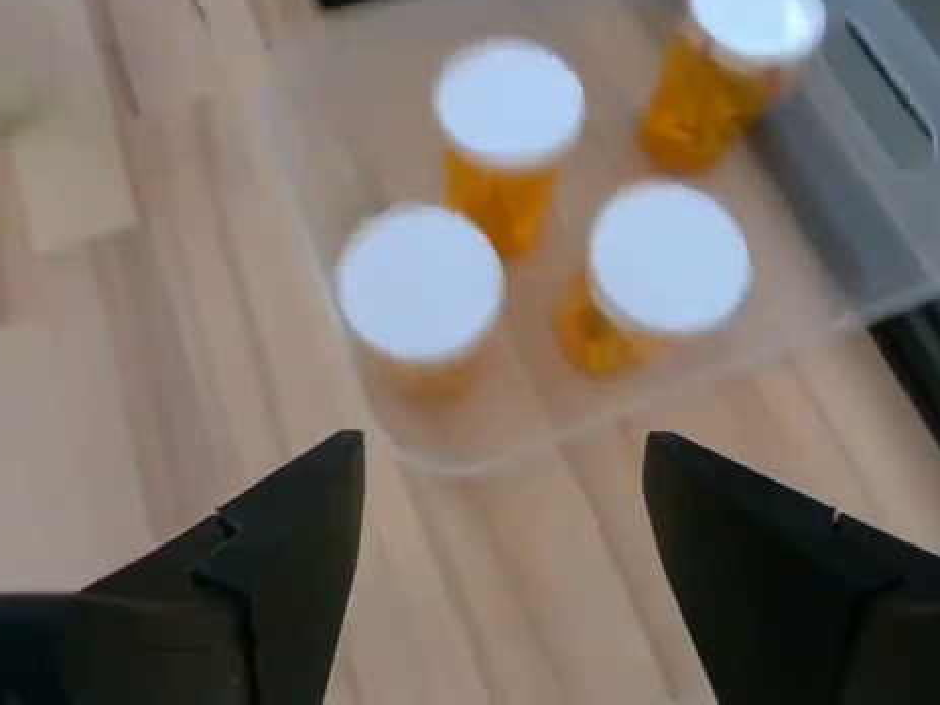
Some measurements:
Operator: Moving the white round cap @ column 668, row 244 the greatest distance sideways to touch a side border, which border, right or left, would it touch?
A. right
B. left
Robot: B.
Operator: Which direction would be a mistaken instruction for sliding from the white round cap @ column 668, row 244 over to the small pale-amber plastic pill bottle @ column 506, row 96 in this image, right or left?
A. right
B. left
Robot: A.
